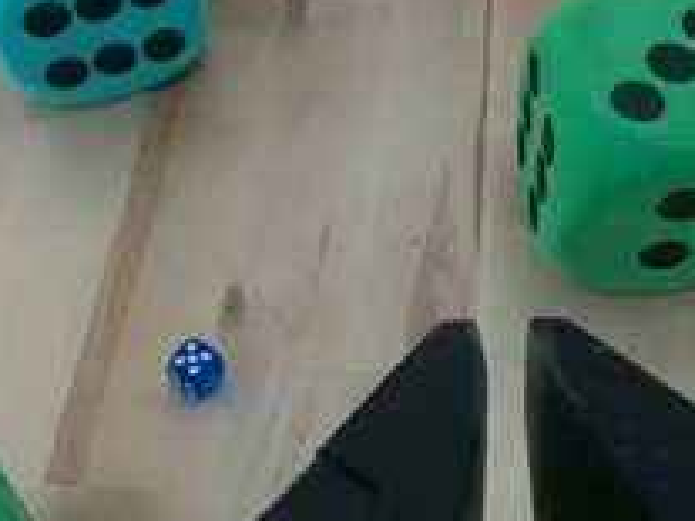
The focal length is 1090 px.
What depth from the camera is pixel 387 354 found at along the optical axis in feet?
1.209

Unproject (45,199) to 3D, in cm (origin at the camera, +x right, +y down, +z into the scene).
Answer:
(-11.1, -2.3, 40.9)

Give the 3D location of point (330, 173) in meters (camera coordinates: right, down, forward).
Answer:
(-0.006, -0.033, 0.412)

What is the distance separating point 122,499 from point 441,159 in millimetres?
167

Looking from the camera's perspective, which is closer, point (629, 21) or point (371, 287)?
point (629, 21)

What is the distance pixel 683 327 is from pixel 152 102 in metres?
0.220

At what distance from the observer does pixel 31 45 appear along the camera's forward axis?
1.293 feet

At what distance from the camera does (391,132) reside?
42.1cm

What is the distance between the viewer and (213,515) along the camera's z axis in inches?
13.44

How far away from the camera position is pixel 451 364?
9.4 cm

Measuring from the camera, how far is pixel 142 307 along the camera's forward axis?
382mm

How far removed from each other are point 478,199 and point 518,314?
50 mm

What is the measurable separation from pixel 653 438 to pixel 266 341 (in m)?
0.300

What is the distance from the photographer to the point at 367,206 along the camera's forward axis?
402mm

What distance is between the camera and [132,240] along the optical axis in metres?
0.398

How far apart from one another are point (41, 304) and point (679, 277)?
21.8 cm

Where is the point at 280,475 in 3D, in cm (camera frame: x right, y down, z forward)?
(-2.0, 6.6, 34.7)

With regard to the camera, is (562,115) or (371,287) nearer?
(562,115)

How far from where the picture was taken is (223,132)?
0.424m

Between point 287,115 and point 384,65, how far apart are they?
0.047m
